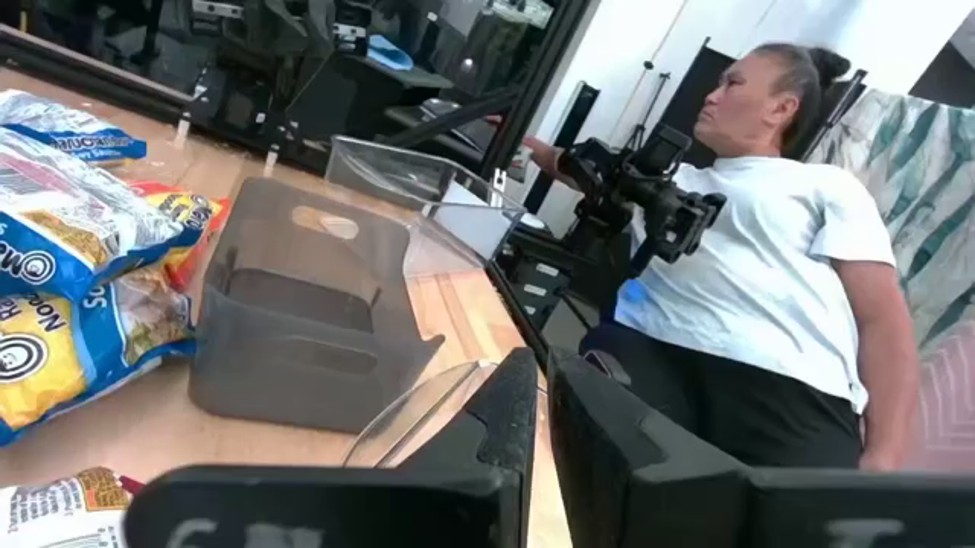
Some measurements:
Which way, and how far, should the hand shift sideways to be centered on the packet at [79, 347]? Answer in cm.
Left 19.8 cm
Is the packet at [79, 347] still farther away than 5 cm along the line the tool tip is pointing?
Yes
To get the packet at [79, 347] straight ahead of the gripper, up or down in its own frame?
Down
